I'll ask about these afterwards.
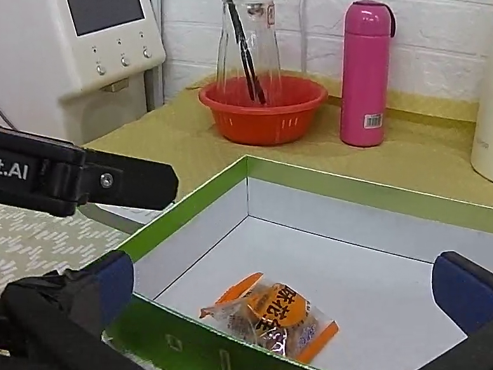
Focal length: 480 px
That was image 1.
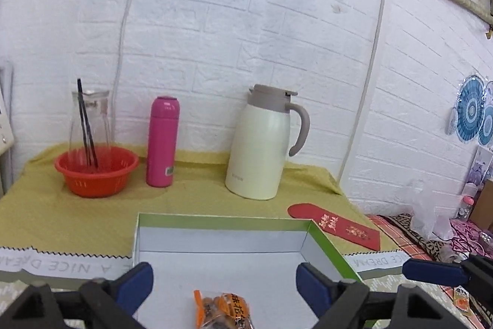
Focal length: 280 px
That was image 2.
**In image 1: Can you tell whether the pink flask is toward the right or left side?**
right

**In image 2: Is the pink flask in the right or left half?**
left

